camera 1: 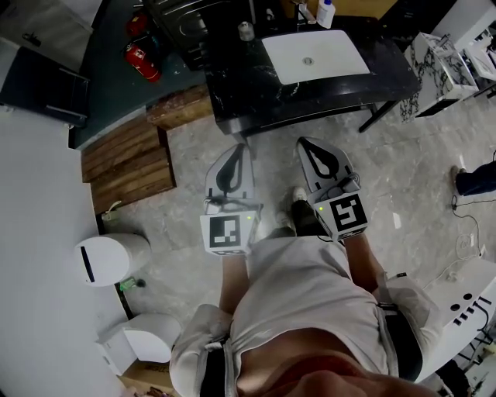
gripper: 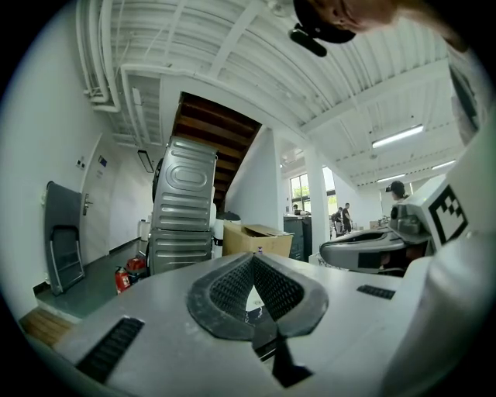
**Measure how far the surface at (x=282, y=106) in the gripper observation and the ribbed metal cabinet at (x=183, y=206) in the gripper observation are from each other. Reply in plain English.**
About 1.85 m apart.

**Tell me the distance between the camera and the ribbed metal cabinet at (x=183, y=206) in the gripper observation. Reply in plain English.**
It's 0.87 m away.

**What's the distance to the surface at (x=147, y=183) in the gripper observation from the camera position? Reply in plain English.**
Roughly 3.34 m.

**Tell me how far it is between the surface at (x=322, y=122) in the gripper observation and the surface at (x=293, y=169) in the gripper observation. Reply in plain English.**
About 3.50 m.

